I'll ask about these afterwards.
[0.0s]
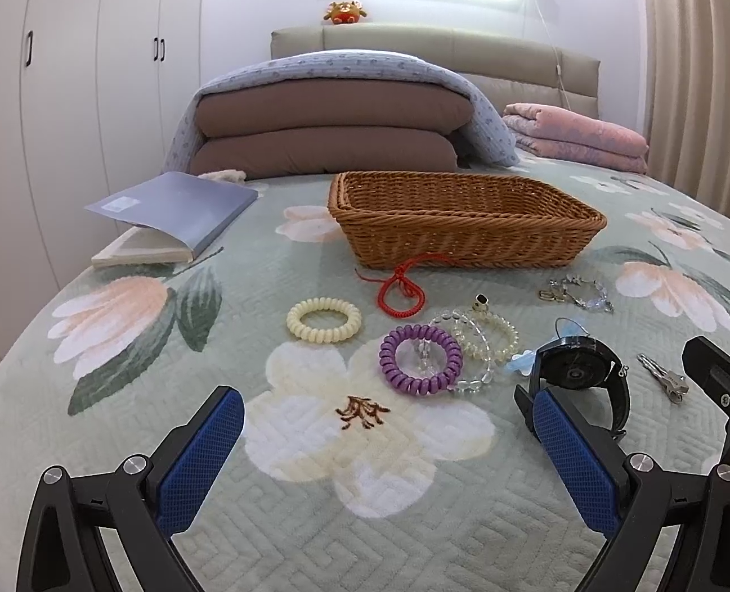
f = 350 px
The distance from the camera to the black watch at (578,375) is 18 cm.
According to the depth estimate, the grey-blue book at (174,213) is 41 cm from the camera.
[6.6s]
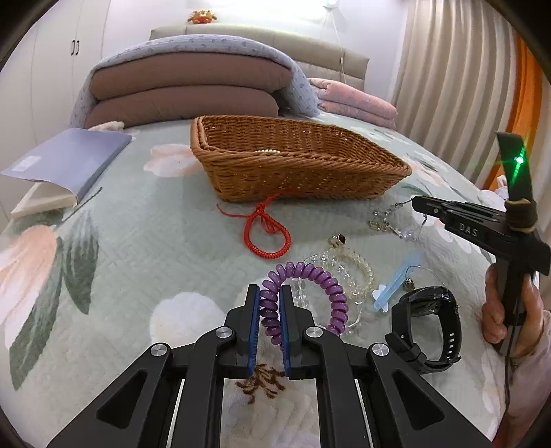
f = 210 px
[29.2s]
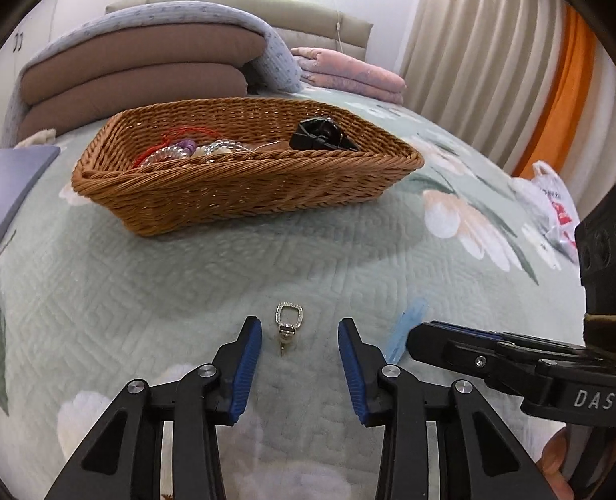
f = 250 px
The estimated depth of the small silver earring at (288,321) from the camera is 13 cm.
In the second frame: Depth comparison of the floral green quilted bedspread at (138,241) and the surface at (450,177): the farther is the surface at (450,177).
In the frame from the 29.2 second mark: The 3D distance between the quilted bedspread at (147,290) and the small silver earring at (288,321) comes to 9 cm.
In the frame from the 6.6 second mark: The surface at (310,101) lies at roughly 65 cm from the camera.
